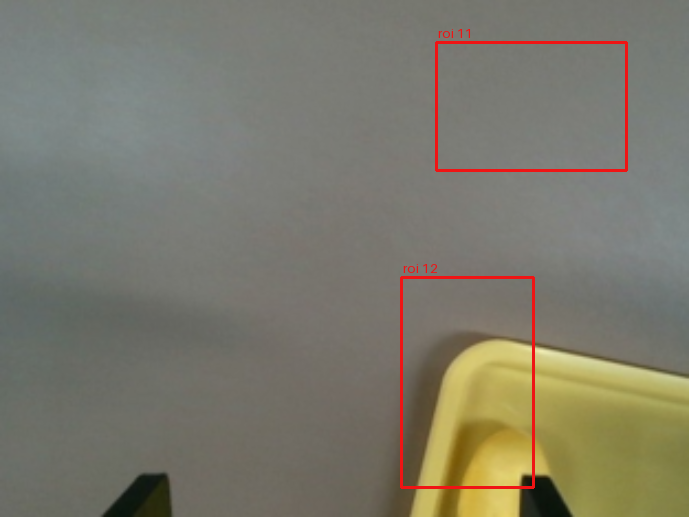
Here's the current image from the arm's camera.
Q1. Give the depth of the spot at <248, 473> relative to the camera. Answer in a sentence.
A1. The distance from the camera to the spot at <248, 473> is 40.1 cm.

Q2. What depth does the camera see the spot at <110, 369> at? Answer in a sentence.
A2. The spot at <110, 369> has a depth from the camera of 40.4 cm.

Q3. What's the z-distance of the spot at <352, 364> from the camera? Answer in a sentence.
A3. The spot at <352, 364> has a depth from the camera of 39.0 cm.

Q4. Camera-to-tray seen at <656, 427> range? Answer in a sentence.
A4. The scene depth at the tray seen at <656, 427> is 37.7 cm.

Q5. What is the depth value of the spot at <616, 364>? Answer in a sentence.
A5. The photo places the spot at <616, 364> at a depth of 37.0 cm.

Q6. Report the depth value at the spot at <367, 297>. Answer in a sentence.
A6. The scene depth at the spot at <367, 297> is 38.6 cm.

